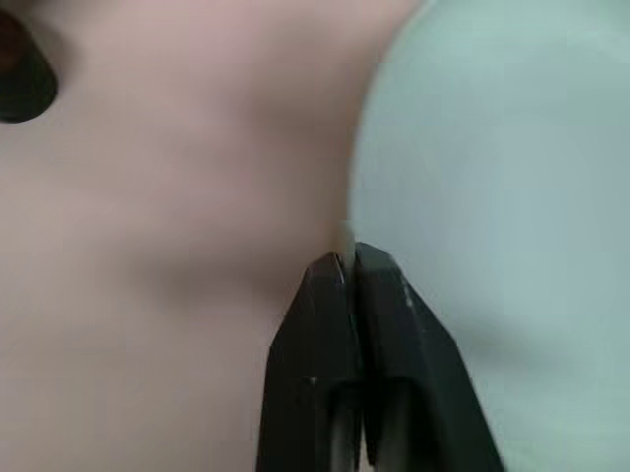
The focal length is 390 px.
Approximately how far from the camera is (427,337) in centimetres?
6.5

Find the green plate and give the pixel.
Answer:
[511,197]

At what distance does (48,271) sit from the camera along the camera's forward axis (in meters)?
0.115

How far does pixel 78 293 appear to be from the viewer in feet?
0.376

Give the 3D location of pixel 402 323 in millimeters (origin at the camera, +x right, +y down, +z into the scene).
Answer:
(16, 15, 67)

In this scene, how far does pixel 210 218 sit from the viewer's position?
0.415ft

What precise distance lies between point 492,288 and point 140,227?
10.9cm

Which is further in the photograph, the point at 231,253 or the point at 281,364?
the point at 231,253

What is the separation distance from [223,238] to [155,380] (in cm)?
4.6

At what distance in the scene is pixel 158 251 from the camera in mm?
121

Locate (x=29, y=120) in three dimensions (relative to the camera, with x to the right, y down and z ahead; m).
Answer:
(-0.089, -0.036, 0.121)

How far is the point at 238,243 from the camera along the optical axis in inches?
4.94

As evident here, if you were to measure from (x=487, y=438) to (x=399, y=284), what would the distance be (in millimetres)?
28

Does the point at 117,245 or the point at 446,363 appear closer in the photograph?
the point at 446,363

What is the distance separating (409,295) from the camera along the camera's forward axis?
0.235ft

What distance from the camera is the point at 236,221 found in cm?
12.7

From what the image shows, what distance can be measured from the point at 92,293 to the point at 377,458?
9.3cm

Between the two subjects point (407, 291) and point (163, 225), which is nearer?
point (407, 291)
